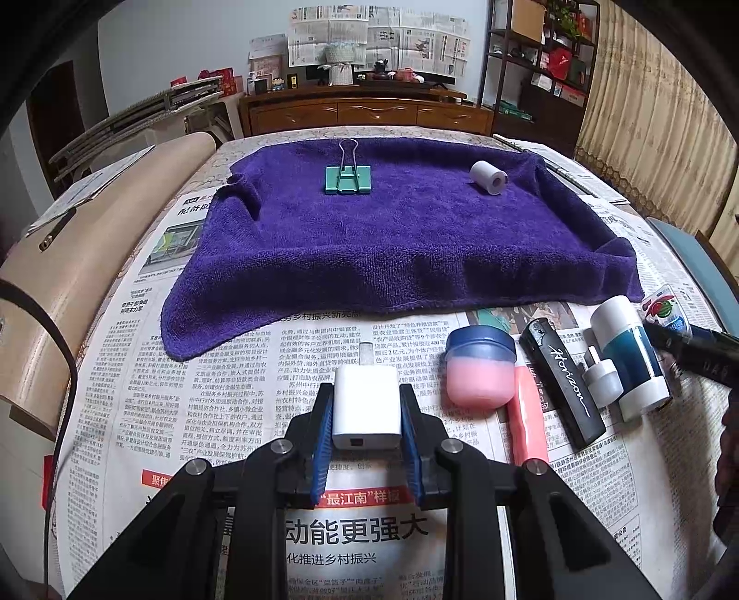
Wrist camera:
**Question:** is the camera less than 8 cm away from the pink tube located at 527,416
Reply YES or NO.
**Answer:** NO

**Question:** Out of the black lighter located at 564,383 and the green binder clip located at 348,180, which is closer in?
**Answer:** the black lighter

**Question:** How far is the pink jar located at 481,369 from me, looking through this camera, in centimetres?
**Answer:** 11.6 cm

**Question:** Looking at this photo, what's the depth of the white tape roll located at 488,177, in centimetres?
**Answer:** 24.0 cm

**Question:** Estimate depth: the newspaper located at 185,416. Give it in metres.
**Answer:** 0.119 m

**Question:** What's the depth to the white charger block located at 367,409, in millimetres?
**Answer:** 100 mm

